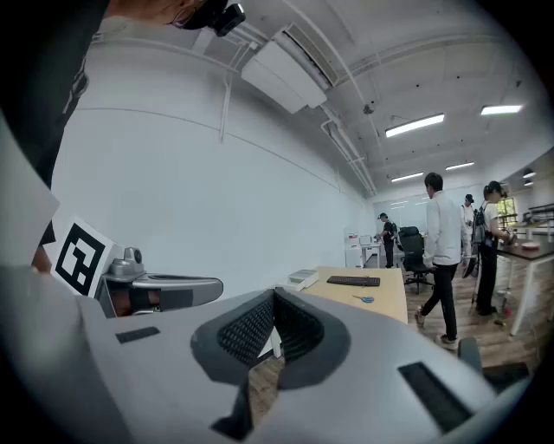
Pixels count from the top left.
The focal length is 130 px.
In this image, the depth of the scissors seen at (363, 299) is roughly 0.65 meters.
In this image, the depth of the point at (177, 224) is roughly 0.67 meters.
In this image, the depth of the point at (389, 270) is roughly 1.02 meters.
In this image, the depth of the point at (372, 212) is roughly 4.62 meters.
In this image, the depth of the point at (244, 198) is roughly 1.02 meters.
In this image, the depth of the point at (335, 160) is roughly 2.80 meters.
